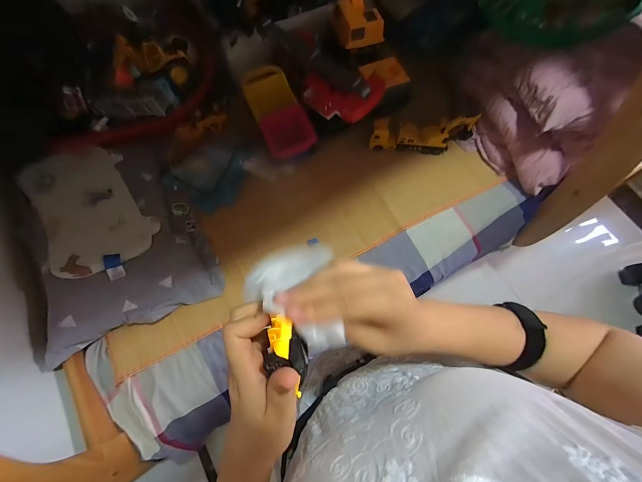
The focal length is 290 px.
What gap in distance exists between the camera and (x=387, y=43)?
127.2 cm

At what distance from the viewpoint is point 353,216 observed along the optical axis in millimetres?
1030

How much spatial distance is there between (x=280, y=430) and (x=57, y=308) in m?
0.823

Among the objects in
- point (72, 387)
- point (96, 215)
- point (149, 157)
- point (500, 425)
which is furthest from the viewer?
point (149, 157)

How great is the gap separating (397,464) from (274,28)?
45.80 inches

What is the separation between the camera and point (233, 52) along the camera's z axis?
103.4 centimetres

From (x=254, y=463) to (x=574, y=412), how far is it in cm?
24.6

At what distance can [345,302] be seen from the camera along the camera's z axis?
0.213 m

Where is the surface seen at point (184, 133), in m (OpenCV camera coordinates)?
(-0.502, -0.395, 1.051)

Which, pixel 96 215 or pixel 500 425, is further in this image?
pixel 96 215

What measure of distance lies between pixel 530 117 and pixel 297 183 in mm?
768

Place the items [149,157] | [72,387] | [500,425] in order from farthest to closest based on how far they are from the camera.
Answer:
[149,157] > [72,387] > [500,425]

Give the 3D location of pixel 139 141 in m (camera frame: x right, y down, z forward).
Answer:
(-0.638, -0.349, 1.003)

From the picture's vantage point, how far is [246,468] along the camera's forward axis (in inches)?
9.35

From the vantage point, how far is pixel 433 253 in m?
0.950

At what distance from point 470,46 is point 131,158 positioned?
1271mm

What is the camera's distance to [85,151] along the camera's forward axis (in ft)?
2.987

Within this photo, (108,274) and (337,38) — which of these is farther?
(337,38)

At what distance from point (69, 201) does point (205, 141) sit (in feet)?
1.497

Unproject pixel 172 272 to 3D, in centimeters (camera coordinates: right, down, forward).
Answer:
(-44.5, 9.3, 85.8)

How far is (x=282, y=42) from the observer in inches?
38.48

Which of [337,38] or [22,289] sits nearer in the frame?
[22,289]

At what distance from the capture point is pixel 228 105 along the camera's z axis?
3.532 feet
